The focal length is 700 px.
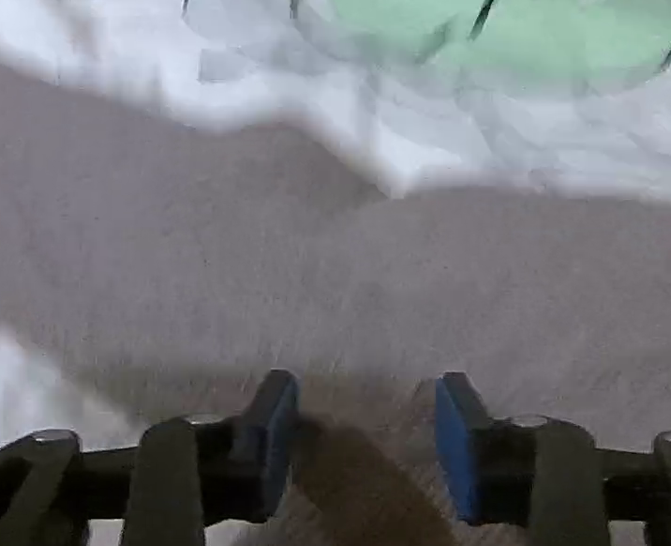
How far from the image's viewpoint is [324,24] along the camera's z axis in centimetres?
33.4

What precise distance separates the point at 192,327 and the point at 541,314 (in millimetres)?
95

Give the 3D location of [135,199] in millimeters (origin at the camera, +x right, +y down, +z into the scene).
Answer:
(-69, -25, 232)

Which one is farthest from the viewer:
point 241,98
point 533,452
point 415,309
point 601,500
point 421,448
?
point 241,98

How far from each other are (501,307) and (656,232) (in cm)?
6.2

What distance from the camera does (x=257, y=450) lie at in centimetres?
9.4

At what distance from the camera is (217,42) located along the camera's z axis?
1.046 feet

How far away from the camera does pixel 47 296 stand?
0.674ft

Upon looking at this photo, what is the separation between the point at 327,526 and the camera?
138mm

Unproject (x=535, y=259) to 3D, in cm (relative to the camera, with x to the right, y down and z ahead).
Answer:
(5.7, -0.4, 19.5)

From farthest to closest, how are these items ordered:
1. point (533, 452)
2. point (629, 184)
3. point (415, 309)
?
1. point (629, 184)
2. point (415, 309)
3. point (533, 452)

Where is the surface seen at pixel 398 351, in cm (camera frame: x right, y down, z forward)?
(1.6, 2.0, 17.5)

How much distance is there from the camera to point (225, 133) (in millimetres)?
257

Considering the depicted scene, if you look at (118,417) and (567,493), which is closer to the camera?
(567,493)

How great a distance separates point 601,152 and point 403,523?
173mm

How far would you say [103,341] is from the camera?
0.628 ft

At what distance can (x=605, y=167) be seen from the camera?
0.240 meters

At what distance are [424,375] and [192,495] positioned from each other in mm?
100

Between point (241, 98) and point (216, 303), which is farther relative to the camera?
point (241, 98)

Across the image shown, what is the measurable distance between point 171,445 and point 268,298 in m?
0.107

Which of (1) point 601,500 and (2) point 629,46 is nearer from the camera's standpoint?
(1) point 601,500

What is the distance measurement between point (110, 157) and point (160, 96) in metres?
0.050

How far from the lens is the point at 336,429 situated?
161mm
